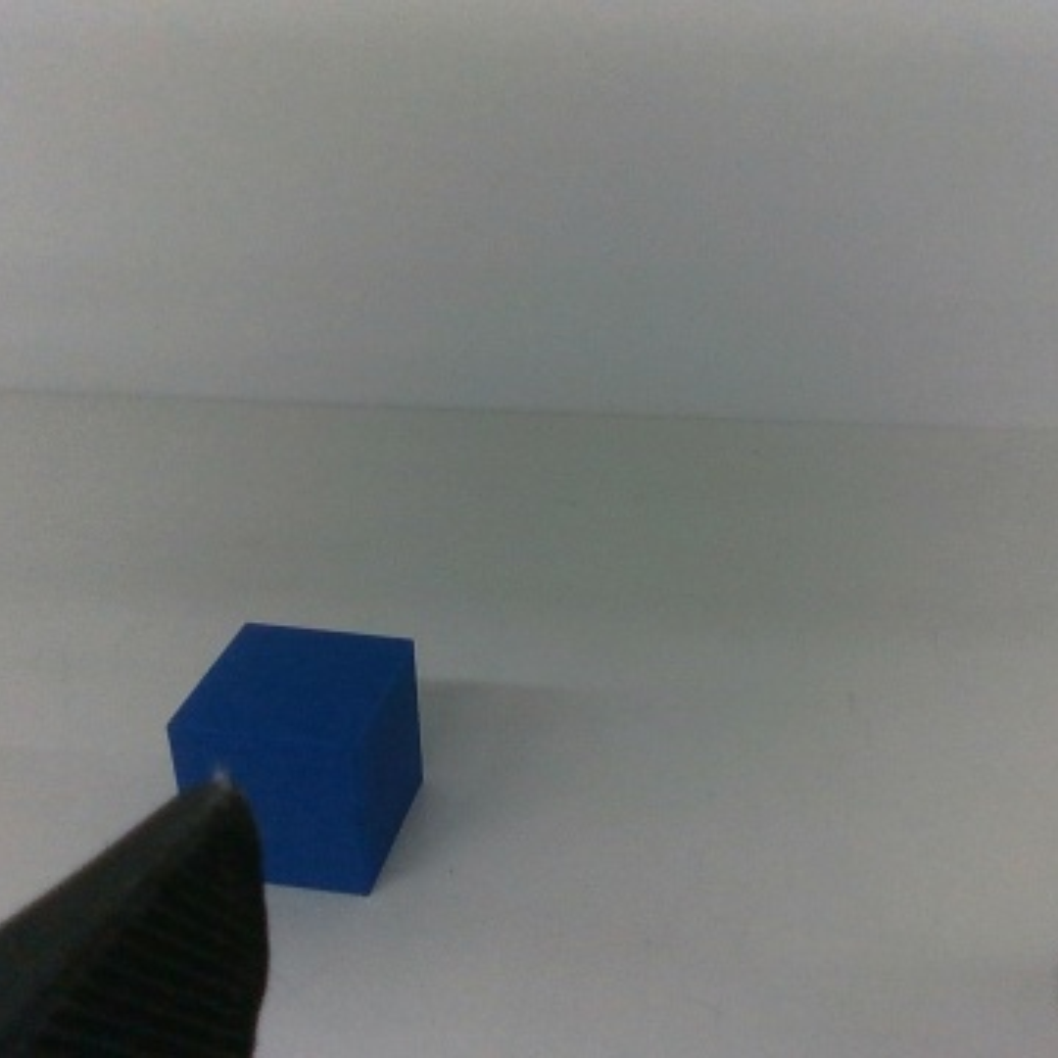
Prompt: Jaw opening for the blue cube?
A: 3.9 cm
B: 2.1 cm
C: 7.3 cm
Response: C: 7.3 cm

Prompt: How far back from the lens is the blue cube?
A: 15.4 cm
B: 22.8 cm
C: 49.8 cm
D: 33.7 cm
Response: D: 33.7 cm

